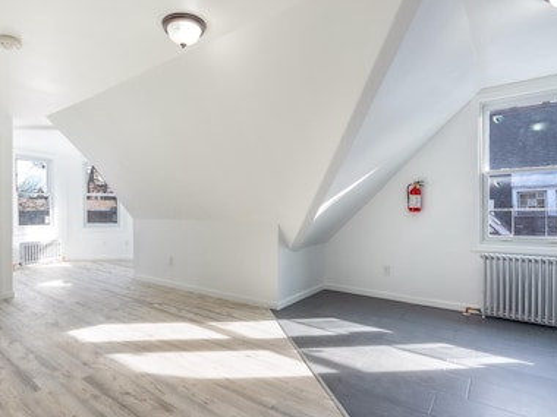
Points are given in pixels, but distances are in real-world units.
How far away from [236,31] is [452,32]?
154 centimetres

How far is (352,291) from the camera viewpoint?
5.16 metres

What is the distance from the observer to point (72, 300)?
390cm

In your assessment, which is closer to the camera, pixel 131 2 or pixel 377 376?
pixel 131 2

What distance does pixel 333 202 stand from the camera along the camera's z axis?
157 inches

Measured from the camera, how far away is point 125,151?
13.1 ft

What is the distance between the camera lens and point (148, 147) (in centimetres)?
379

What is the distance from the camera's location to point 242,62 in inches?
102

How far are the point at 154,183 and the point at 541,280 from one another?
4.54 meters

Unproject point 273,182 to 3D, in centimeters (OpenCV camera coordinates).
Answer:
(-12, -28, 357)

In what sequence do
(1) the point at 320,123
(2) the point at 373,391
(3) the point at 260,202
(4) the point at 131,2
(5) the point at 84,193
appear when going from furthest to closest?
(5) the point at 84,193 → (3) the point at 260,202 → (1) the point at 320,123 → (2) the point at 373,391 → (4) the point at 131,2

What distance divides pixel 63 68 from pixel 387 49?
267 centimetres

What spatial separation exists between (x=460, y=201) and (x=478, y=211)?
209mm

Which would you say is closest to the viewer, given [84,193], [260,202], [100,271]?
[260,202]

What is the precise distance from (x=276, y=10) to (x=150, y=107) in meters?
1.68

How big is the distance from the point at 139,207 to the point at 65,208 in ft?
10.4

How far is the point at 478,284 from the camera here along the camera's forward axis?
14.5ft

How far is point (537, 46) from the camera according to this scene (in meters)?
3.34

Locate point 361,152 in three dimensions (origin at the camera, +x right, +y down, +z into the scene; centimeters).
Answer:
(69, -51, 326)

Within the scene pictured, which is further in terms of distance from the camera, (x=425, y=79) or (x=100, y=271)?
(x=100, y=271)

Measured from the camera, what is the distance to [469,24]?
2.79m

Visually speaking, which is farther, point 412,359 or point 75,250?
point 75,250

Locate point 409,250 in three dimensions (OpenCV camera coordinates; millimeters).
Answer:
(1611, 562, 4788)
